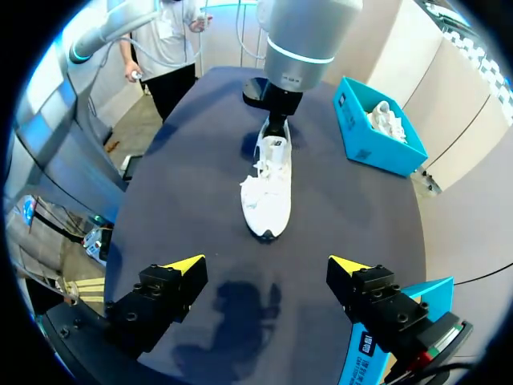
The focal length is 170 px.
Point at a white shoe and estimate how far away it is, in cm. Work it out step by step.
Position in the image: (266, 188)
Edge pixels: (246, 178), (290, 179)
Span in pixels = sqrt((290 - 246)^2 + (179 - 178)^2) = 44 px
True span: about 9.2 cm
Distance from the camera = focal length * true span / span in pixels = 170 * 9.2 / 44 = 35.5 cm
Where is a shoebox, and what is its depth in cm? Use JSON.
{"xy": [371, 147], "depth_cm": 42.1}
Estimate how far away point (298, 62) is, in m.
0.168
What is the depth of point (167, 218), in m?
0.350
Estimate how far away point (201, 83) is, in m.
0.617
